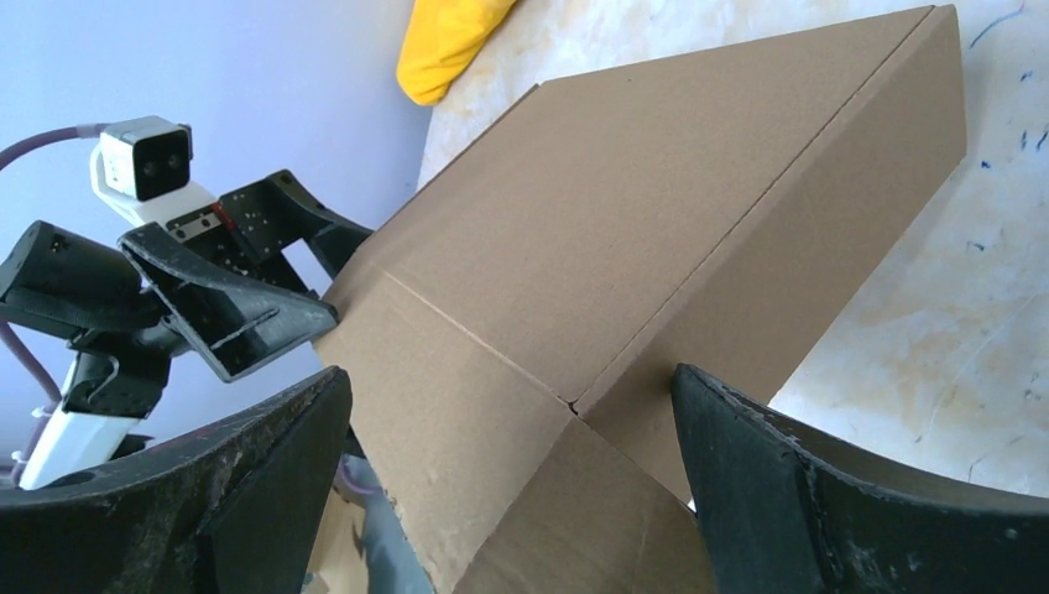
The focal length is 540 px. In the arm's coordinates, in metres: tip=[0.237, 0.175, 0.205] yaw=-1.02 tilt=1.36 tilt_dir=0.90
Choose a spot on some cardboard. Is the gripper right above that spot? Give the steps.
Cardboard: pixel (664, 219)
Spot straight below the gripper: (534, 376)
Gap right in the picture: about 0.020 m
Gap up in the picture: about 0.051 m
Picture right, in the arm's axes = (cos(yaw), sin(yaw)) = (cos(-1.02), sin(-1.02)) = (0.523, -0.852)
Picture up, in the arm's axes = (-sin(yaw), cos(yaw)) = (0.852, 0.523)
Move = gap right * picture right + gap up * picture up = 0.020 * (0.523, -0.852) + 0.051 * (0.852, 0.523) = (0.054, 0.010) m
Goal = tip + move = (0.237, 0.175) + (0.054, 0.010) = (0.291, 0.185) m
Length of the move = sqrt(0.054^2 + 0.010^2) = 0.055 m
Lined up (within 0.02 m)? 0.055 >= 0.02, so no
